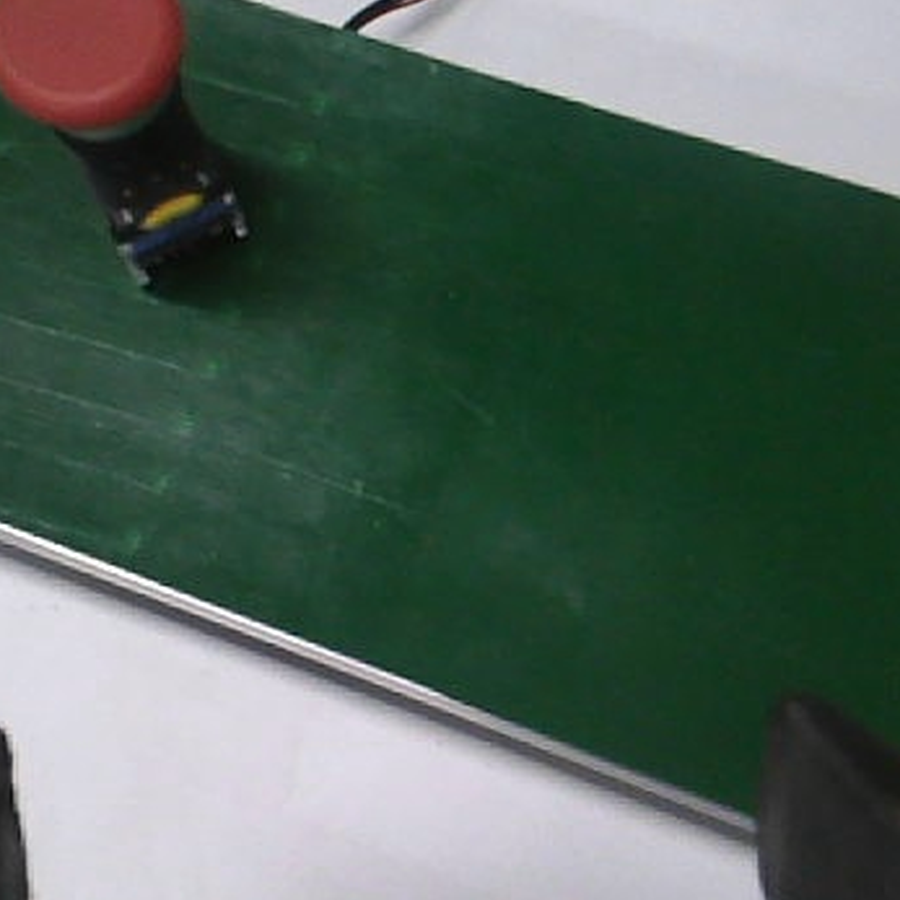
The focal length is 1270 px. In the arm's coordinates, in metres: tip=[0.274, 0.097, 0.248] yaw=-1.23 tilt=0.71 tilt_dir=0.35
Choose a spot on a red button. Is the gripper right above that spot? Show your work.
Red button: at (84, 32)
Going straight down, the gripper lands at: (421, 894)
Offset right in the image ~ -0.056 m
Offset up in the image ~ 0.141 m
Image right, in the arm's axes = (cos(yaw), sin(yaw)) = (cos(-1.23), sin(-1.23)) = (0.334, -0.942)
Image up, in the arm's axes = (-sin(yaw), cos(yaw)) = (0.942, 0.334)
Move = offset right * image right + offset up * image up = -0.056 * (0.334, -0.942) + 0.141 * (0.942, 0.334) = (0.114, 0.100) m
New position = tip + move = (0.274, 0.097) + (0.114, 0.100) = (0.388, 0.197) m
Length of the move = sqrt(0.114**2 + 0.100**2) = 0.152 m
Lined up (within 0.02 m)? 0.152 >= 0.02, so no
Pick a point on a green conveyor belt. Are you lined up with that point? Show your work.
Green conveyor belt: at (626, 429)
Going straight down, the gripper lands at: (421, 894)
Offset right in the image ~ 0.049 m
Offset up in the image ~ 0.097 m
Image right, in the arm's axes = (cos(yaw), sin(yaw)) = (cos(-1.23), sin(-1.23)) = (0.334, -0.942)
Image up, in the arm's axes = (-sin(yaw), cos(yaw)) = (0.942, 0.334)
Move = offset right * image right + offset up * image up = 0.049 * (0.334, -0.942) + 0.097 * (0.942, 0.334) = (0.108, -0.014) m
New position = tip + move = (0.274, 0.097) + (0.108, -0.014) = (0.382, 0.083) m
Length of the move = sqrt(0.108**2 + (-0.014)**2) = 0.109 m
Lined up (within 0.02 m)? 0.109 >= 0.02, so no
